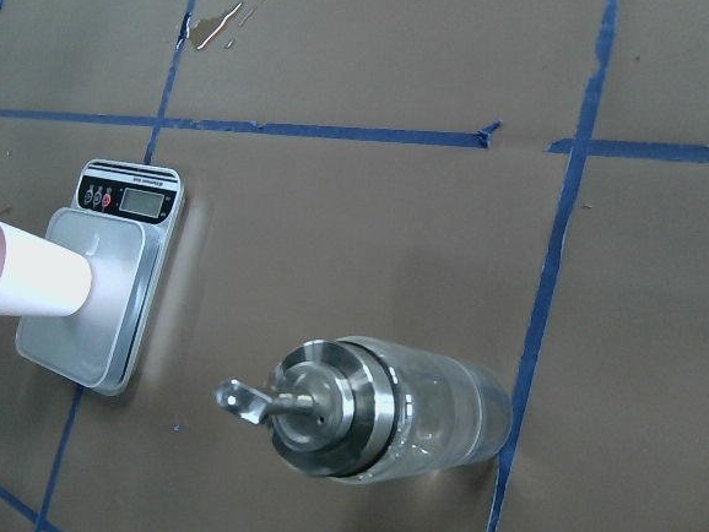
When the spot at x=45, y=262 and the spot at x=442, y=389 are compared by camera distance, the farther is the spot at x=45, y=262.
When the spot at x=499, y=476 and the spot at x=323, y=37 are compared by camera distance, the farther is the spot at x=323, y=37.
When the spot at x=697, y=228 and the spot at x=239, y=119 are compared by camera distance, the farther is the spot at x=239, y=119.
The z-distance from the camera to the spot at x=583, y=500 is 31.0 cm.
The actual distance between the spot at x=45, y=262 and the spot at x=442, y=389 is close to 35.3 cm.
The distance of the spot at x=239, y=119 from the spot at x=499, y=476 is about 35.7 cm.
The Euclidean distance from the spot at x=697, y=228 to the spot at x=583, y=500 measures 16.1 cm.
